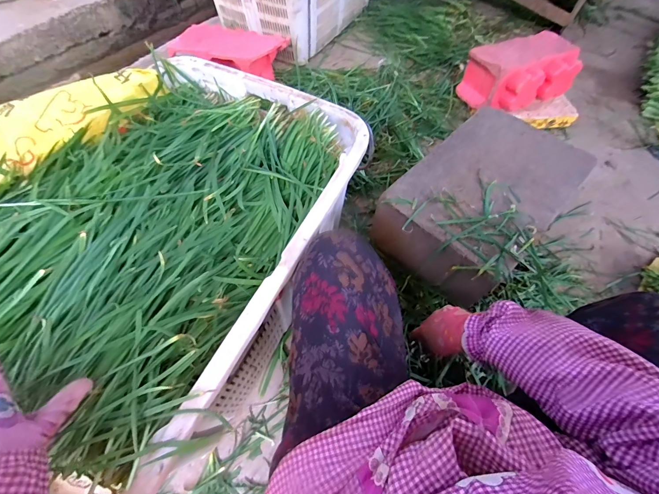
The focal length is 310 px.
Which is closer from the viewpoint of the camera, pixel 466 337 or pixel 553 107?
pixel 466 337

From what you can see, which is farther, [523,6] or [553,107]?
[523,6]

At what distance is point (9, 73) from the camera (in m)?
1.209

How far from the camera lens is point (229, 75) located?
2.080 ft

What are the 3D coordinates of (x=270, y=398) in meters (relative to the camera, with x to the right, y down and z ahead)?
(-0.126, 0.322, 0.670)

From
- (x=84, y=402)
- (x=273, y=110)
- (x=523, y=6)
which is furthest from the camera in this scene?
(x=523, y=6)

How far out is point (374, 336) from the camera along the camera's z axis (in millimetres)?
395

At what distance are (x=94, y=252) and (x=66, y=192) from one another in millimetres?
110

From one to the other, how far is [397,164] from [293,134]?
482 mm

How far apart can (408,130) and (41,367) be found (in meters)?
1.020

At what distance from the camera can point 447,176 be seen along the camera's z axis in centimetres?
69.0

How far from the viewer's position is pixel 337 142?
574mm

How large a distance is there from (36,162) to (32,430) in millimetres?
420

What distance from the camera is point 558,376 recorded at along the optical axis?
14.56 inches

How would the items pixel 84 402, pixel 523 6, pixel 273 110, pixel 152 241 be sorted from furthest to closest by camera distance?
pixel 523 6, pixel 273 110, pixel 152 241, pixel 84 402

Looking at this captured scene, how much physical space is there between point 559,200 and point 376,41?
3.407ft

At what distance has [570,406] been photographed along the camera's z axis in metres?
0.355

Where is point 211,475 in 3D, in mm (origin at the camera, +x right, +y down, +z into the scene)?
(-227, 441, 608)

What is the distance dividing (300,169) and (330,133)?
0.094 metres

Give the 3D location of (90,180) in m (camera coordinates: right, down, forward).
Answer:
(-0.358, -0.100, 0.470)

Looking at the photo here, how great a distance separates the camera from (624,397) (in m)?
0.316

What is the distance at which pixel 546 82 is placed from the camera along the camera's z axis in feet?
3.259

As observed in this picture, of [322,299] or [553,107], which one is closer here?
[322,299]
